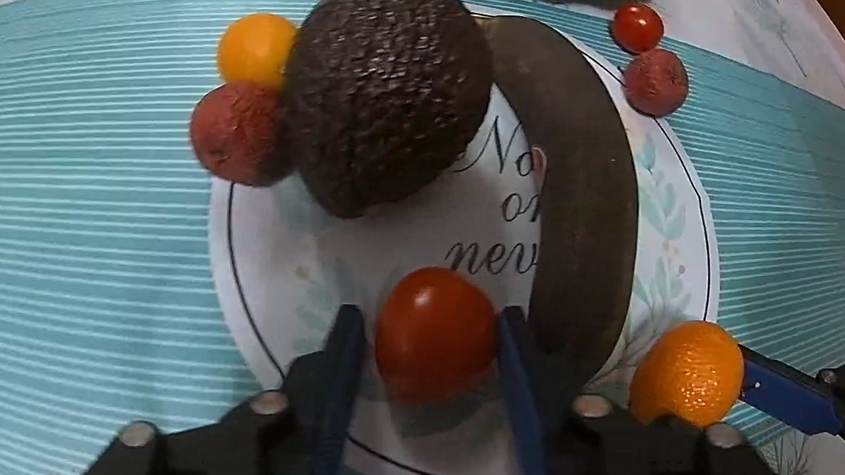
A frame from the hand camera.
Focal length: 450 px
### Pick the red tomato seen at [436, 342] as your reference: is the white plate seen at [668, 179] to the left or to the right in the frame?
A) left
B) right
B) right

### is a 13 centimeters opening between the fingers too small for the dark avocado?
A) No
B) Yes
A) No

### Assuming the white plate seen at [668, 179] stays put, should the red tomato seen at [436, 342] be carried down or up in the picture to reach it?
A) down
B) up
B) up

### Give the horizontal direction the brown banana has to move in to be centred in the image.
A) right
B) left
B) left

